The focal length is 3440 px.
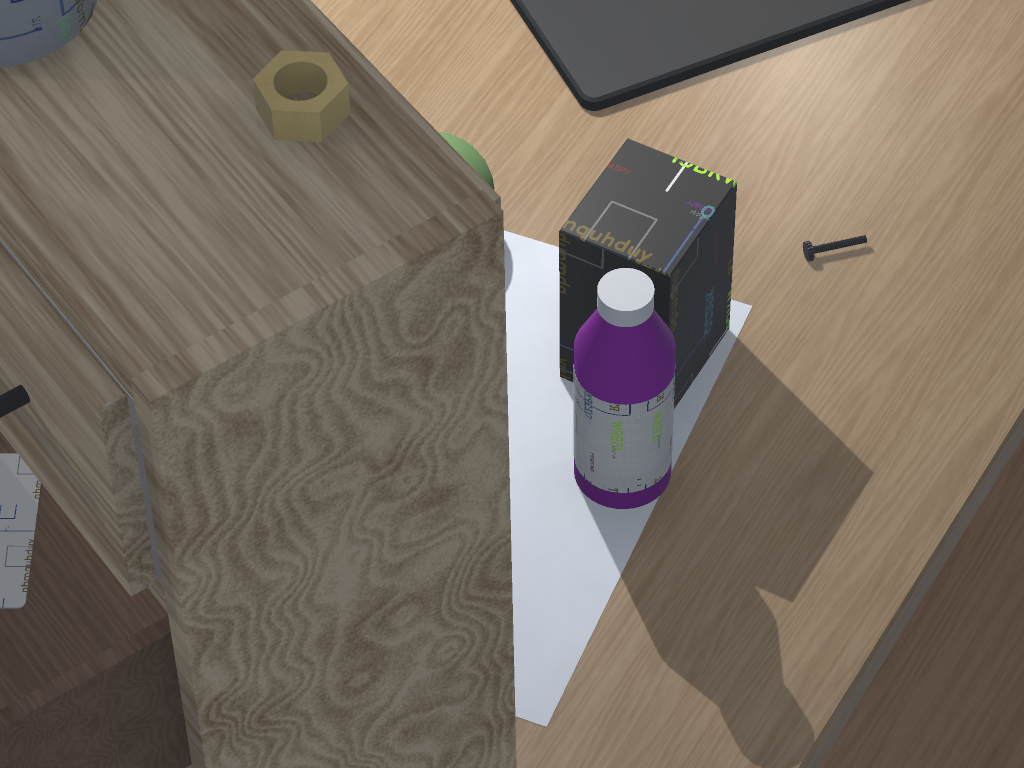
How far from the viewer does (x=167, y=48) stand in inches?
53.46

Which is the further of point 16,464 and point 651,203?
point 651,203

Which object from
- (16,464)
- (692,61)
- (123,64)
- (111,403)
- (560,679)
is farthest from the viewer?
(692,61)

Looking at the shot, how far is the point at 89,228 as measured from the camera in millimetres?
1298

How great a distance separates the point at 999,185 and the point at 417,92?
1.180 feet

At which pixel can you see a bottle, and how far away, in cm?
[624, 395], 183.0 cm

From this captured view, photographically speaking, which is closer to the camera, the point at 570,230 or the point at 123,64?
the point at 123,64

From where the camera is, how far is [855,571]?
188.0cm

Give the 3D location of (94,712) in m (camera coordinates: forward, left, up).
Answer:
(1.397, 0.170, -0.134)

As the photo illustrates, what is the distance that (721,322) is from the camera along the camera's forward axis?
6.462 feet

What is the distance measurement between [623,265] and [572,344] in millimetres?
91

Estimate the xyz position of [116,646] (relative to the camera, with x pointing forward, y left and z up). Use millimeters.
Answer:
(1389, 160, -106)

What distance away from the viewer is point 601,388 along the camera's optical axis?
1.831 m

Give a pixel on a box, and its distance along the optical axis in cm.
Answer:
(658, 240), 186.4 cm

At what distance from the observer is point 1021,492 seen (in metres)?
3.036

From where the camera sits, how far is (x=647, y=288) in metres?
1.805

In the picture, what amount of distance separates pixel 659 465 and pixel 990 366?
216 mm

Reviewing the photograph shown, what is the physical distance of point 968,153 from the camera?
2075mm
